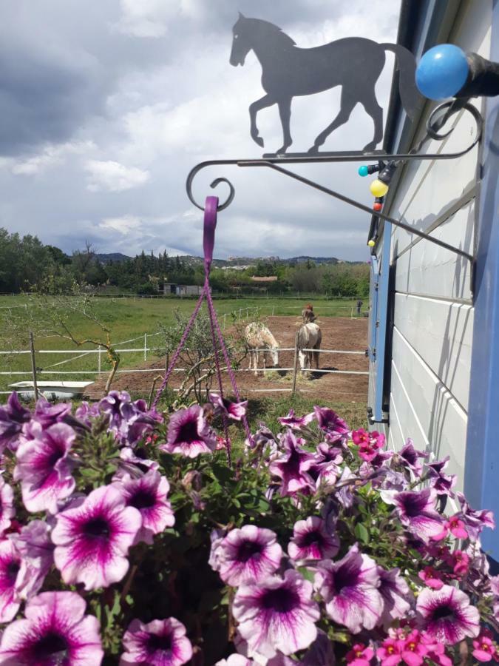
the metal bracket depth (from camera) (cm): 77.8
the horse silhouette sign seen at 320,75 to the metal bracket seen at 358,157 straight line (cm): 17.3
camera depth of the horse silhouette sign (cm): 85.3
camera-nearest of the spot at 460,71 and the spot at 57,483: spot at 57,483
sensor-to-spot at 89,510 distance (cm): 45.5
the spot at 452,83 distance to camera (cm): 58.3
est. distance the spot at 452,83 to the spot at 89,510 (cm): 54.9
